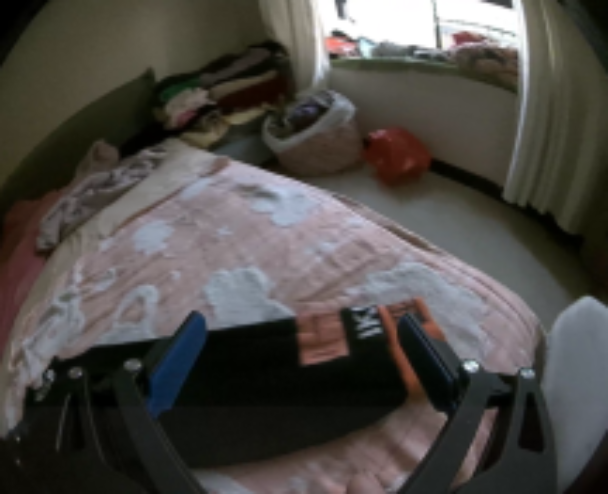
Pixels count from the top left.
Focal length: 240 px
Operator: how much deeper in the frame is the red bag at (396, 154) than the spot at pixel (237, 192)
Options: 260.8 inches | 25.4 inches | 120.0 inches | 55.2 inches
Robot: 25.4 inches
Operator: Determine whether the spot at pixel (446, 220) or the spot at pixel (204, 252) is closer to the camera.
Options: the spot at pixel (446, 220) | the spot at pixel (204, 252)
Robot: the spot at pixel (204, 252)
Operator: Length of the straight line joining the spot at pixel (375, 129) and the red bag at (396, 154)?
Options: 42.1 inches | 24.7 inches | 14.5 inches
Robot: 14.5 inches
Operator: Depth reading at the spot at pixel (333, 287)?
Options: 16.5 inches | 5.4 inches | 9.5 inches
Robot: 9.5 inches
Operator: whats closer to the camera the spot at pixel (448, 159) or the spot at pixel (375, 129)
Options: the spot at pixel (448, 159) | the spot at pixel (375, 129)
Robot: the spot at pixel (448, 159)
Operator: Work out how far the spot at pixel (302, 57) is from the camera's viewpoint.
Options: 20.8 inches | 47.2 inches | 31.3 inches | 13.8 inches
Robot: 47.2 inches
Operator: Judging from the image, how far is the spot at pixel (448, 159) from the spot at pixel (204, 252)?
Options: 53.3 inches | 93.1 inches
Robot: 53.3 inches
